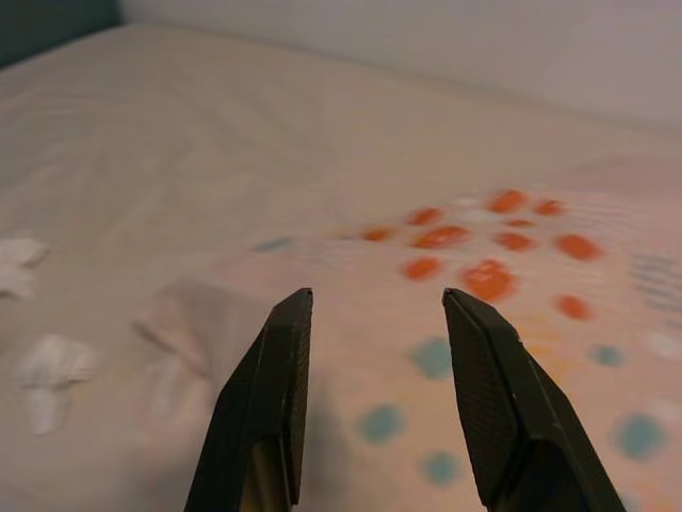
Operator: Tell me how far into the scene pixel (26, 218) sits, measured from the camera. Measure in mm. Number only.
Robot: 478
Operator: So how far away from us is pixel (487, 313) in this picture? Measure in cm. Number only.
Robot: 9.4
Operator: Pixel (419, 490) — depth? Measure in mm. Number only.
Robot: 206
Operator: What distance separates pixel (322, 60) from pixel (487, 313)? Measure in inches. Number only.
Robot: 34.8
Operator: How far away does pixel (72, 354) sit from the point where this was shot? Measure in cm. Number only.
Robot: 35.9
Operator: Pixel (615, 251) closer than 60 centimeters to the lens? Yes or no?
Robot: Yes.
